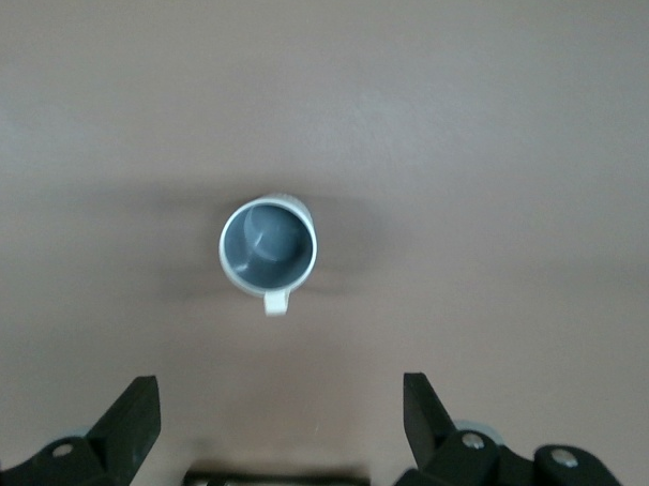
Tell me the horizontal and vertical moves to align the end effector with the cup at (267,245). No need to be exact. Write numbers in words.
Left by three centimetres and up by one centimetre
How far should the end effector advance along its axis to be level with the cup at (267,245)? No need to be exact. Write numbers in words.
Twenty-eight centimetres
